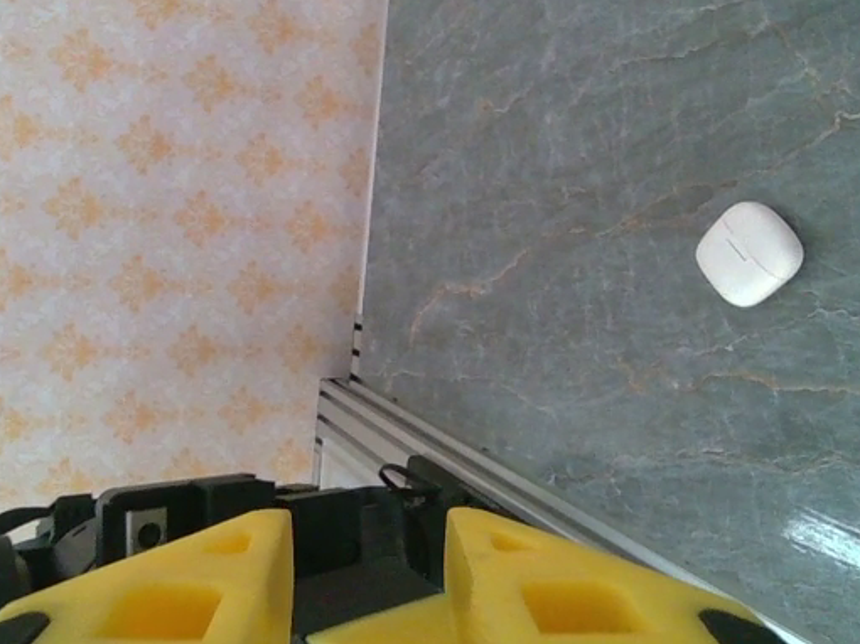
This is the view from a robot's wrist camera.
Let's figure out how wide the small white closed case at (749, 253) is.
around 1.8 inches
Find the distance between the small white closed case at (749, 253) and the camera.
around 12.5 inches
